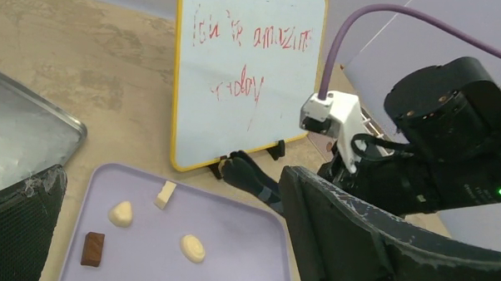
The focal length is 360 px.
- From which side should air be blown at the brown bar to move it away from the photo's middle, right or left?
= right
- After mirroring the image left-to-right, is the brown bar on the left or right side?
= right
